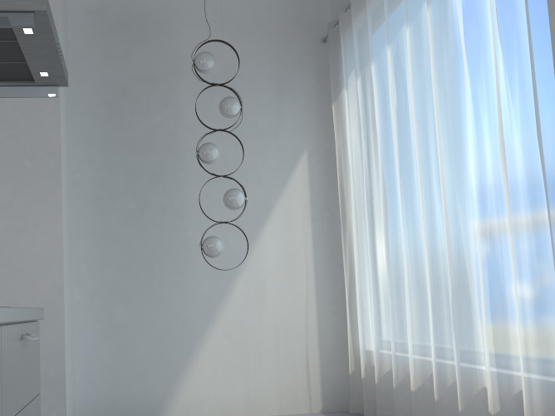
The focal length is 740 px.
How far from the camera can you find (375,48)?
197 inches

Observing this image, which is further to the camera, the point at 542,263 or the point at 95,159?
the point at 95,159

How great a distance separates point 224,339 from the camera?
5815 mm

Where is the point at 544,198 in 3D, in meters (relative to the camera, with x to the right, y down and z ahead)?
(1.11, -0.04, 3.17)

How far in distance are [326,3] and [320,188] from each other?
63.3 inches

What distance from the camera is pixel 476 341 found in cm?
375

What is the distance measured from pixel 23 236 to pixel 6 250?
145 millimetres

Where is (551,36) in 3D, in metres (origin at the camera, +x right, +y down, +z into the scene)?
(1.03, -0.65, 2.89)

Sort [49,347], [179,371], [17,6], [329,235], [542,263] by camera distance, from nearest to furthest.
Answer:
[17,6] → [542,263] → [49,347] → [179,371] → [329,235]

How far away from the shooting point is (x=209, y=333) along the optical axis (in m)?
5.80

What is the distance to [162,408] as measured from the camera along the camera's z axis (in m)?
5.65

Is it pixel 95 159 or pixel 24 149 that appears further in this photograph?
pixel 95 159

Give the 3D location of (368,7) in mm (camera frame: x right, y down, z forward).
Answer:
(611, -1358, 5062)

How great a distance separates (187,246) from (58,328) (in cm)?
140

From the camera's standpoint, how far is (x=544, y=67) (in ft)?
9.93

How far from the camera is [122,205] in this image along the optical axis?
19.0ft

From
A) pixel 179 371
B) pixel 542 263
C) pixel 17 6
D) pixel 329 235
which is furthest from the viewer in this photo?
pixel 329 235

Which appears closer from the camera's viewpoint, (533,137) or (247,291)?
(533,137)

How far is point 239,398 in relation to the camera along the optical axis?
227 inches

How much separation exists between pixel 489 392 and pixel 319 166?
298cm

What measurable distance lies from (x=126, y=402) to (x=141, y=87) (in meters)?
2.51

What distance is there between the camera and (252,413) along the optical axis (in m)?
5.78

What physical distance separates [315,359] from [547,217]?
3.12 m
